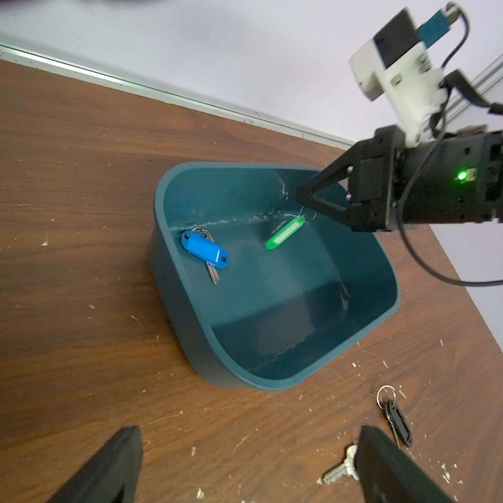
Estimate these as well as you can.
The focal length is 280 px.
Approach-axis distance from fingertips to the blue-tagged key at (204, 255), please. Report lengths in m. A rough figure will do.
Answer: The blue-tagged key at (204, 255): 0.18 metres.
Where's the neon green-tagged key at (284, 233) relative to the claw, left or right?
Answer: That's right.
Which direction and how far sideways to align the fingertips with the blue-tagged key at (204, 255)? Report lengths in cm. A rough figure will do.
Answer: I'd say 4 centimetres to the left.
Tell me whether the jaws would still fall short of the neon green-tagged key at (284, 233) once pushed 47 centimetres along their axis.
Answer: No
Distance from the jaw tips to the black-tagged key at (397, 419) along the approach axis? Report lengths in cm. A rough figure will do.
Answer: The black-tagged key at (397, 419) is 14 centimetres ahead.
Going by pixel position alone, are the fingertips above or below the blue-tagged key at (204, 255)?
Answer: The fingertips appear below the blue-tagged key at (204, 255) in the image.
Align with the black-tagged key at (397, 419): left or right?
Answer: Right, as far as I can tell.
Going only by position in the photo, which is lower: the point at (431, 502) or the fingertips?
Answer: In the photo, the point at (431, 502) appears lower than the fingertips.
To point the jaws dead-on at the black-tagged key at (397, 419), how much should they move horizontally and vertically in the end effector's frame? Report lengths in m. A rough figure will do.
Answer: You'd move 0.17 metres to the right and 0.19 metres down.
